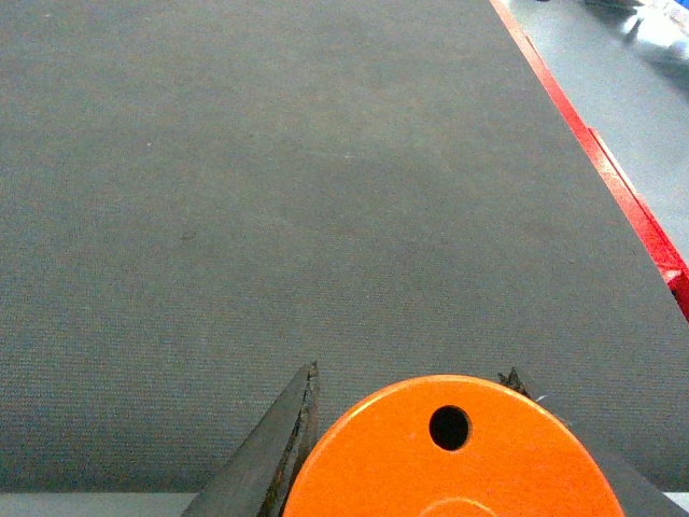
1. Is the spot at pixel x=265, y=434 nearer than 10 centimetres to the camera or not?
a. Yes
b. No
a
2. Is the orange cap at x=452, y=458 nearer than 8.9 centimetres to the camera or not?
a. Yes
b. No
a
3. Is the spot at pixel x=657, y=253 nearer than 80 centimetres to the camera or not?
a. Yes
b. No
a
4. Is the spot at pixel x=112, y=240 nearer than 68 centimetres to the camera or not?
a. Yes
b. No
a
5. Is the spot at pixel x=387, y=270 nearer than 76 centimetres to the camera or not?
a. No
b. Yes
b
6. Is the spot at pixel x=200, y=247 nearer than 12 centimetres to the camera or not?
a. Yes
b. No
b
